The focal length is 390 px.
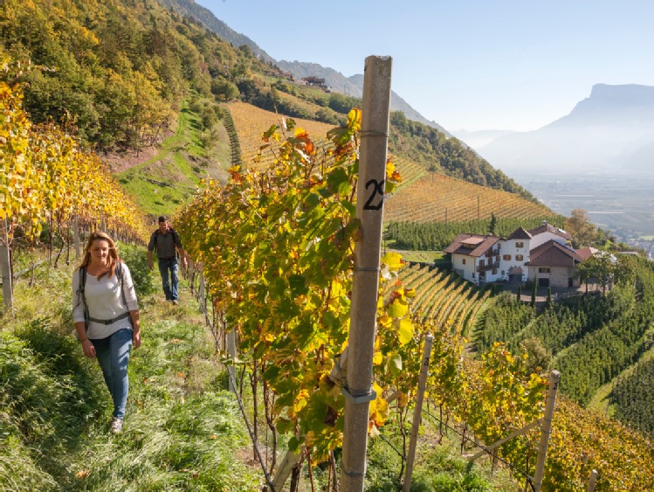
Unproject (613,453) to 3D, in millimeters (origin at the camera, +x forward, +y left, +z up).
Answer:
(12672, -9231, -6698)

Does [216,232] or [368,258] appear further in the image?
[216,232]

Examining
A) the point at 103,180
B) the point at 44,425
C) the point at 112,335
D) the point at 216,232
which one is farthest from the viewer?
the point at 103,180

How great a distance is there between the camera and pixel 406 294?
1.81m

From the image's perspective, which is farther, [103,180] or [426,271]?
[426,271]

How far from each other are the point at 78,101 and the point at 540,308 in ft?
151

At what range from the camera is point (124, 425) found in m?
3.08

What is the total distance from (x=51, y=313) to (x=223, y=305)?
1.97 meters

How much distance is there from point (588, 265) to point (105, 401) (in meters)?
51.1

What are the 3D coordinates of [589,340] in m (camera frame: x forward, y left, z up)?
(31.88, -21.31, -7.65)

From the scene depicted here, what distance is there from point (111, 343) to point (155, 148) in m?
46.4

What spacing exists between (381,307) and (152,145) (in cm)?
4847

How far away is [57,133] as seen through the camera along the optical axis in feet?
23.5

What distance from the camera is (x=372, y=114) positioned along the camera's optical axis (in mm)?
1208

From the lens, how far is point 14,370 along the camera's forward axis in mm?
2855

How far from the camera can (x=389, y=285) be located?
6.18 feet

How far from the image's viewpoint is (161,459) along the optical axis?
114 inches

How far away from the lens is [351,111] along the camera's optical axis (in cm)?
164

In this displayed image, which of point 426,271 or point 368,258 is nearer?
point 368,258

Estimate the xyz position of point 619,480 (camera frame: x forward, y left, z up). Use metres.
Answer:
(10.84, -8.06, -6.45)

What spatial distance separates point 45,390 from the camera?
2906 millimetres

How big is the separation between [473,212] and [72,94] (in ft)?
197

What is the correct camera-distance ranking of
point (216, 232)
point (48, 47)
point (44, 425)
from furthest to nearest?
1. point (48, 47)
2. point (216, 232)
3. point (44, 425)
